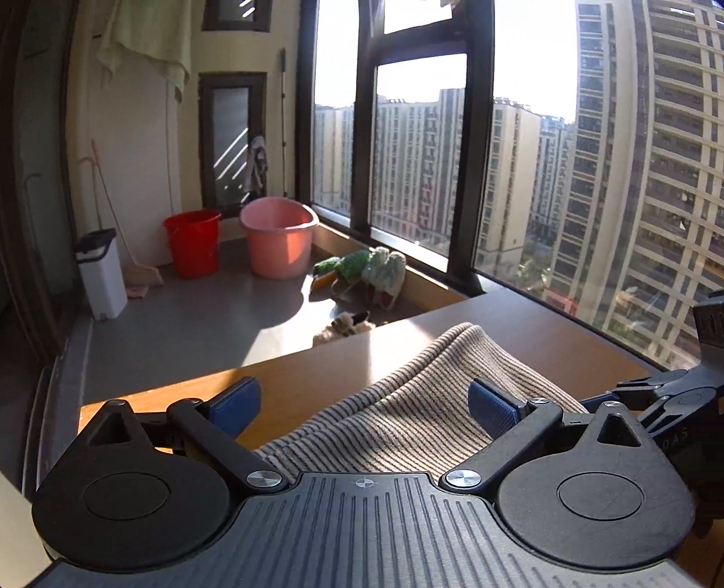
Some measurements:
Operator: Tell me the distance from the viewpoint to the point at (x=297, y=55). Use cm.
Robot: ~175.7 centimeters
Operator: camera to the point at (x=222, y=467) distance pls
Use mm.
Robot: ~65 millimeters
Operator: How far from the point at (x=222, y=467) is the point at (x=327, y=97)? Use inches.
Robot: ~83.7 inches
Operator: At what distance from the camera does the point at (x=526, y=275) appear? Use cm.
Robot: ~108.3 centimeters
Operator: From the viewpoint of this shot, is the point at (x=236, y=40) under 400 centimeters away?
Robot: yes
